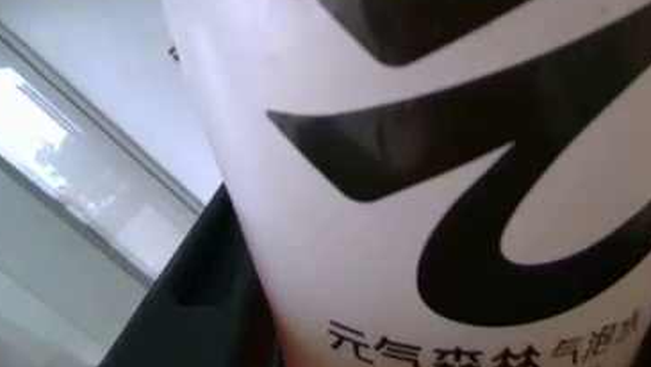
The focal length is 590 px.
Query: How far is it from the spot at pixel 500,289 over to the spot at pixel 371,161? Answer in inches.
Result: 0.8 inches
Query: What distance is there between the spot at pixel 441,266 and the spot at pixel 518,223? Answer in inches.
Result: 0.4 inches
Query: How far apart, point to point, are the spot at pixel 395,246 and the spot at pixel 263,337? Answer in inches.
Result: 1.4 inches
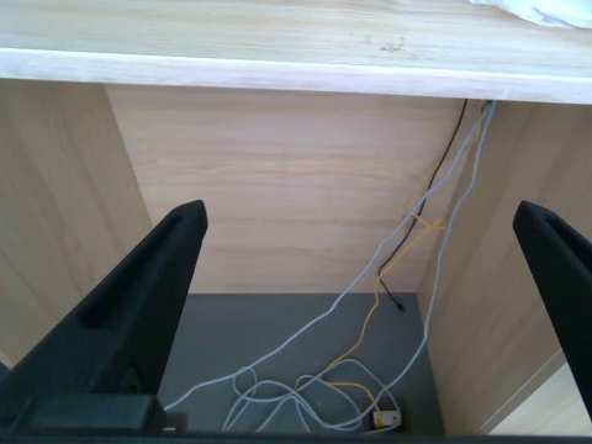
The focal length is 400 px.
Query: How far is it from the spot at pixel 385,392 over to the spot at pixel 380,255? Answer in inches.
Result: 14.0 inches
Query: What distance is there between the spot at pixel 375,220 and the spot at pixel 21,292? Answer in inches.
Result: 28.4 inches
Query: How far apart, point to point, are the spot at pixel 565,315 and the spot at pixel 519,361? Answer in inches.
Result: 27.3 inches
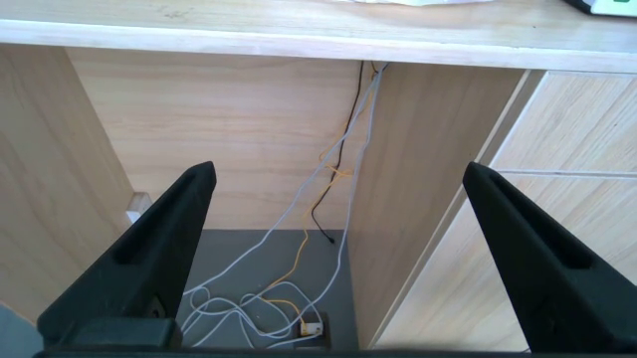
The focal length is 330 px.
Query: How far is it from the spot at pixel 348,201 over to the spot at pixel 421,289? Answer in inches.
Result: 22.3 inches
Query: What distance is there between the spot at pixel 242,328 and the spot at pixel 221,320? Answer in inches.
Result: 2.8 inches
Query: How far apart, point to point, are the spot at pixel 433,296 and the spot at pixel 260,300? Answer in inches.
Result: 24.8 inches
